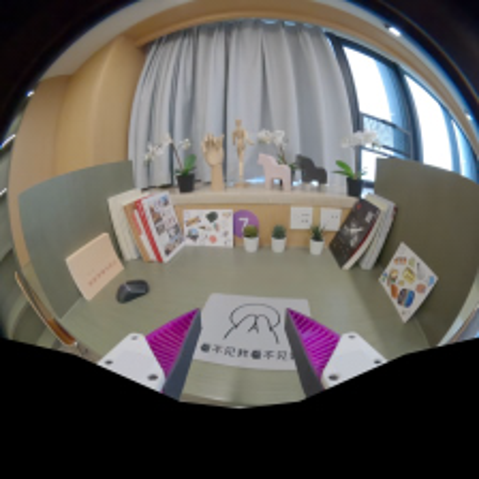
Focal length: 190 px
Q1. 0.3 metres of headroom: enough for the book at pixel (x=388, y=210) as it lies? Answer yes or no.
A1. yes

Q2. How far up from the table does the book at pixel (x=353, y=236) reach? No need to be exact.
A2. 0.20 metres

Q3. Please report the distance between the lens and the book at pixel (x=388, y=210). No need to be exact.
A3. 0.44 metres

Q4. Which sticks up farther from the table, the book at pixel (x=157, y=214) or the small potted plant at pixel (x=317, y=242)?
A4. the book

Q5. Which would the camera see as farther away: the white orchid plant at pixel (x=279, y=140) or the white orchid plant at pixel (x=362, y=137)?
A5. the white orchid plant at pixel (x=279, y=140)

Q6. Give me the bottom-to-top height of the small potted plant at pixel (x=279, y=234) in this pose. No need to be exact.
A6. 0.09 metres

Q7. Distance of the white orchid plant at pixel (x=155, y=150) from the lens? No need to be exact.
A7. 0.68 metres

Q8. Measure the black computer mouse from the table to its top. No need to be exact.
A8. 0.04 metres

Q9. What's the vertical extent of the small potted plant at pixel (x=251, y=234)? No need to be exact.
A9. 0.09 metres

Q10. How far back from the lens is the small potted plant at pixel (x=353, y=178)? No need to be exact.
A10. 0.61 metres

